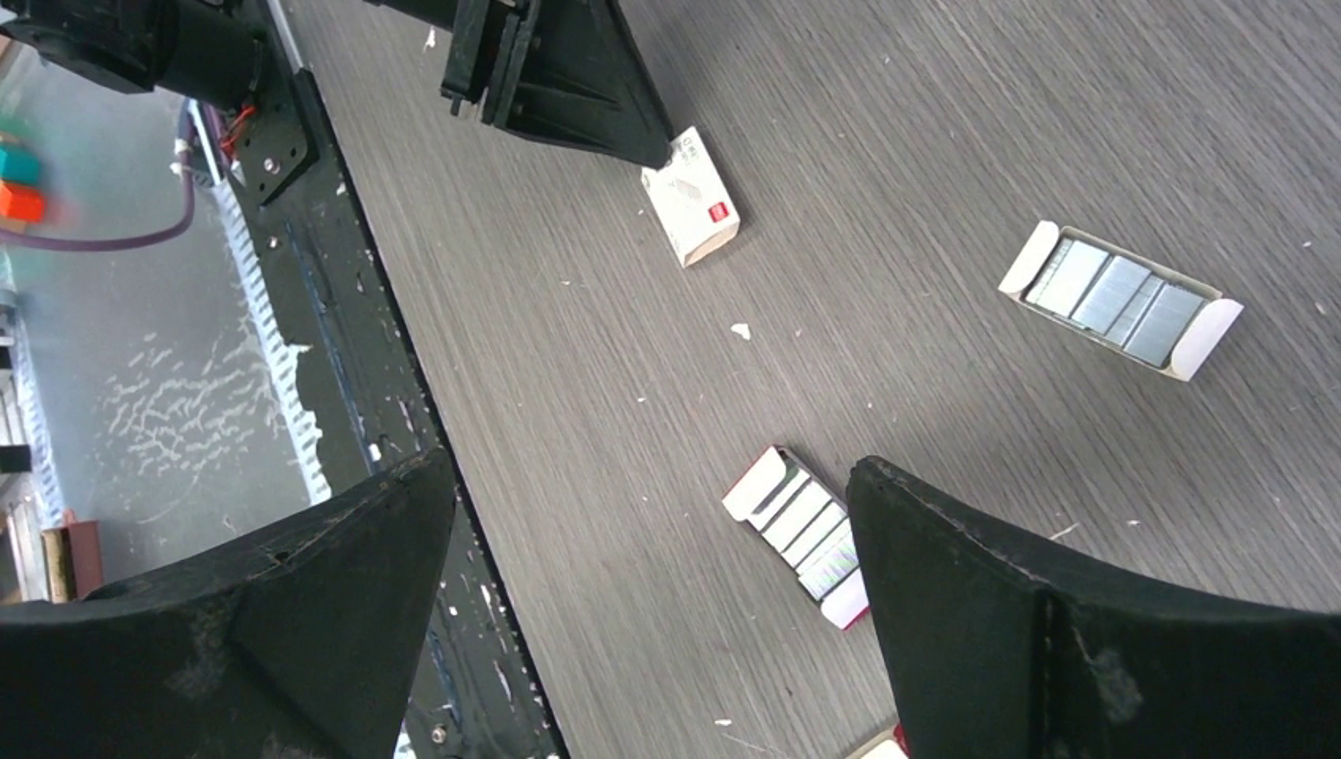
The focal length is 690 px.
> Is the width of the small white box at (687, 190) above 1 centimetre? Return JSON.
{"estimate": true}
